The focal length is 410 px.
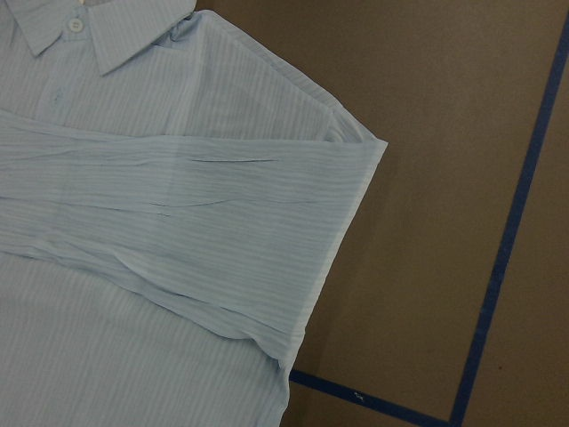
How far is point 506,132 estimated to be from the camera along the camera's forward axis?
1.109ft

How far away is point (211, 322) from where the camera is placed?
1.091 feet

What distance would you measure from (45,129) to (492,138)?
0.38m

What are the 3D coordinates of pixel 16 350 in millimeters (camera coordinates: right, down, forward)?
(-223, 114, 340)

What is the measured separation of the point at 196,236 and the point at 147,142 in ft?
0.30

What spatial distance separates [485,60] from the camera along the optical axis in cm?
34.5

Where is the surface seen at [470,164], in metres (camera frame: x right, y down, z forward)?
(0.152, -0.039, 0.337)

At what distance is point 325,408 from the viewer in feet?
1.06

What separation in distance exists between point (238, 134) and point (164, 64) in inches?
3.65

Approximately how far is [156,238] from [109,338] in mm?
89

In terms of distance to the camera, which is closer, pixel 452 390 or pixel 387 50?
pixel 452 390

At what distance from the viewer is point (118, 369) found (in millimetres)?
333

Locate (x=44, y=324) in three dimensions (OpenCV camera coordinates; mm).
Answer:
(-200, 93, 340)

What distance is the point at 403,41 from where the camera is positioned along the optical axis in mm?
352

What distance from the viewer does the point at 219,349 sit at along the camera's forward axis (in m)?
0.33

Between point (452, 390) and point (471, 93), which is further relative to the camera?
point (471, 93)

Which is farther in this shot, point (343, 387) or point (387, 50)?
point (387, 50)

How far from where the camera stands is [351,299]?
33.2cm

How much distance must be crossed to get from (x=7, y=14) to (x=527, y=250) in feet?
1.64

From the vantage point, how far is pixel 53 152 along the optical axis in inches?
14.15

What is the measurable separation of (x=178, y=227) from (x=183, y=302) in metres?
0.06
